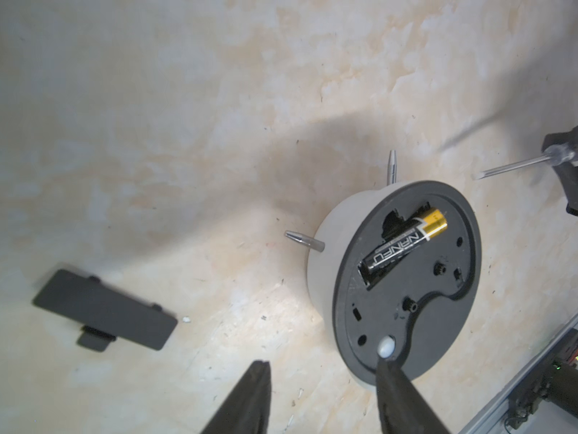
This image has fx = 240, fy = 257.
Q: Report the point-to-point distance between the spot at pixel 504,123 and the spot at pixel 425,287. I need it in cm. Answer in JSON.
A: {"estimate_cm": 18.9}
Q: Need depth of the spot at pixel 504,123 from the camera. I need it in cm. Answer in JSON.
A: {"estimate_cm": 21.0}
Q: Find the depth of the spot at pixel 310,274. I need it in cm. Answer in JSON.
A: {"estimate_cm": 15.2}
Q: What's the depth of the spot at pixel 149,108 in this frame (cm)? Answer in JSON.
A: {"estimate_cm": 11.9}
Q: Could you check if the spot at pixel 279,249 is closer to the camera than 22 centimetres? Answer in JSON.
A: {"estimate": true}
